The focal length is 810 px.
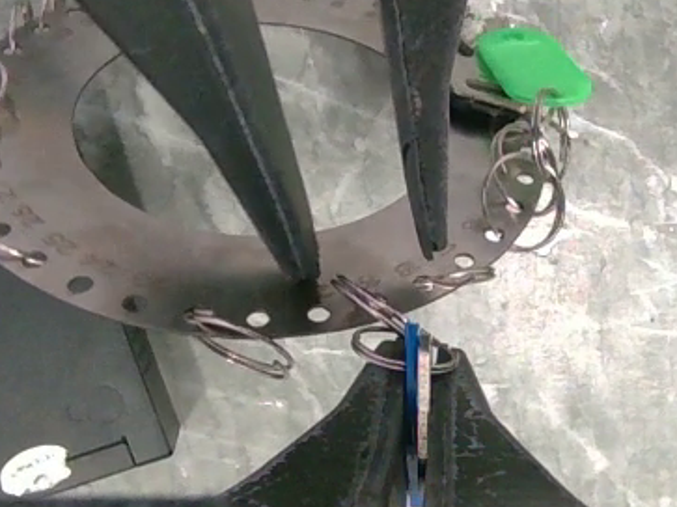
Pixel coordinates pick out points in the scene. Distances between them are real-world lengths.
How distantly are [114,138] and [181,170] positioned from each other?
2.1 centimetres

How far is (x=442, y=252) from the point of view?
0.17m

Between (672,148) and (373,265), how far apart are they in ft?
0.51

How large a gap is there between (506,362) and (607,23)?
121mm

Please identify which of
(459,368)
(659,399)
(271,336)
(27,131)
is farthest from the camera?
(659,399)

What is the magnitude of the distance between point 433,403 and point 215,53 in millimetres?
57

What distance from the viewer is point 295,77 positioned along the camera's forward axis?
0.837 feet

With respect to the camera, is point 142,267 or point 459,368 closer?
point 459,368

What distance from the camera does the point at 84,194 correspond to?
173mm

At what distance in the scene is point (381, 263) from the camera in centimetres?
16.6

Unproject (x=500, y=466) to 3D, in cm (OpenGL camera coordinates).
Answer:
(1.8, -2.3, -8.6)

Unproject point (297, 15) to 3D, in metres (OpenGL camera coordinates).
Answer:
(-0.010, 0.065, -0.225)

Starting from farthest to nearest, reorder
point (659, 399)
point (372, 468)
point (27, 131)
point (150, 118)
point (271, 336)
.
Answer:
point (659, 399) → point (150, 118) → point (27, 131) → point (271, 336) → point (372, 468)

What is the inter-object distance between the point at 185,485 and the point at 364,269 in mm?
136

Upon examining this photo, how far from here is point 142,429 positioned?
239mm

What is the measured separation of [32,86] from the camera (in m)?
0.19

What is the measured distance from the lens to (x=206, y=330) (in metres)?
0.16

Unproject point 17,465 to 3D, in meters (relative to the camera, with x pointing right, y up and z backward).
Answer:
(-0.087, -0.059, -0.237)

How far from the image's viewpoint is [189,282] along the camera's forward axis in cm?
16.2

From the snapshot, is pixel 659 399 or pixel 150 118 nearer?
pixel 150 118

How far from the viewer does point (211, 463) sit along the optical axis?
0.27m

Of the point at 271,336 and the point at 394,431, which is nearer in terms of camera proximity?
the point at 394,431

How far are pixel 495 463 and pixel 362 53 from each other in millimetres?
190
